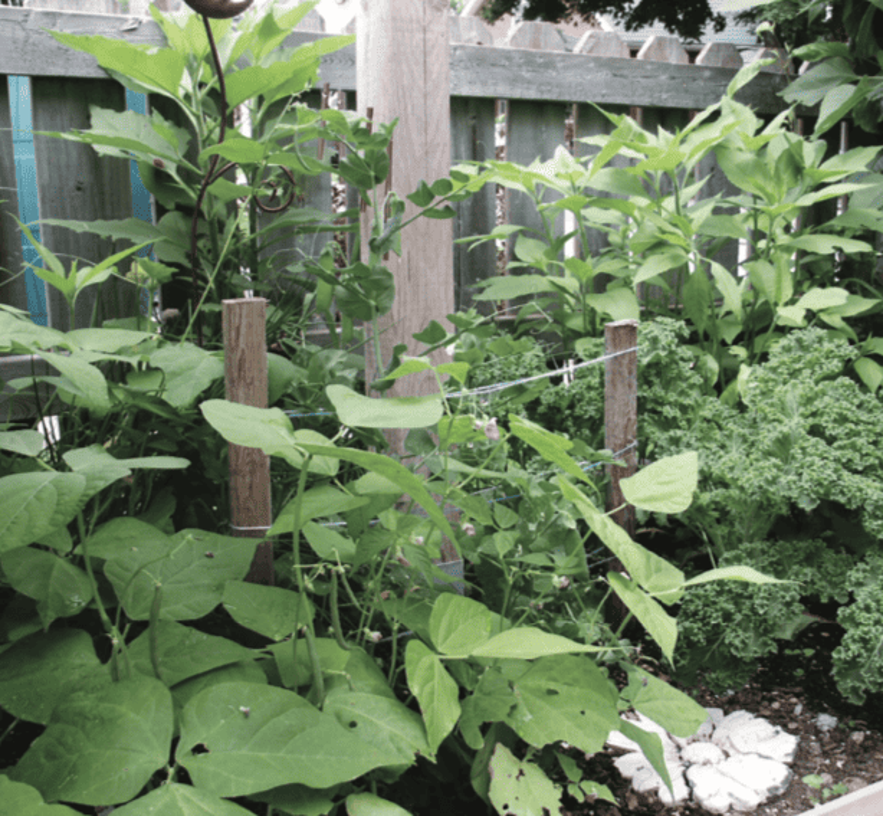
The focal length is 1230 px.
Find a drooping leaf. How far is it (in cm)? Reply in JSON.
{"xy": [268, 741], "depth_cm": 83.4}
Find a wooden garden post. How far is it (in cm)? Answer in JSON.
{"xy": [249, 459], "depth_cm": 106.1}
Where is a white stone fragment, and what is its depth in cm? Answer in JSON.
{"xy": [758, 773], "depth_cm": 111.5}
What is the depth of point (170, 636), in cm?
92.7
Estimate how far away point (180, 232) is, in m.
1.250
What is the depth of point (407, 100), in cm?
119.1
